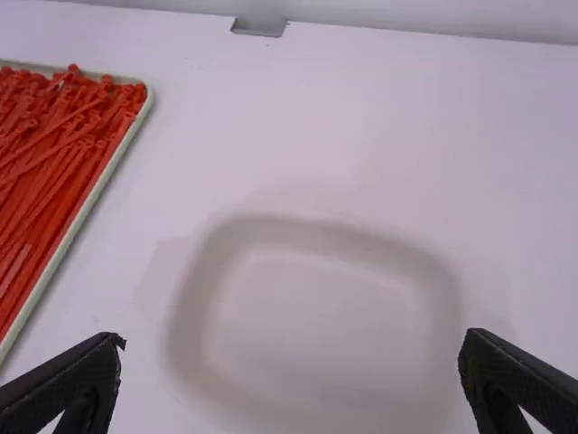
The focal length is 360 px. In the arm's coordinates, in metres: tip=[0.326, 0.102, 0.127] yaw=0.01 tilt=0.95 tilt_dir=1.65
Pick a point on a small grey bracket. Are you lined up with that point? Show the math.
Small grey bracket: pixel (272, 27)
Spot straight below the gripper: (316, 386)
Gap right in the image ≈ -0.039 m
Gap up in the image ≈ 0.396 m
Image right, in the arm's axes = (cos(yaw), sin(yaw)) = (cos(0.01), sin(0.01)) = (1.000, 0.010)
Image up, in the arm's axes = (-sin(yaw), cos(yaw)) = (-0.010, 1.000)
Move = gap right × image right + gap up × image up = -0.039 × (1.000, 0.010) + 0.396 × (-0.010, 1.000) = (-0.043, 0.396) m
Target = tip + move = (0.326, 0.102) + (-0.043, 0.396) = (0.283, 0.498) m
Length of the move = √((-0.043)² + 0.396²) = 0.398 m
Lined up (within 0.02 m)? 0.398 ≥ 0.02, so no
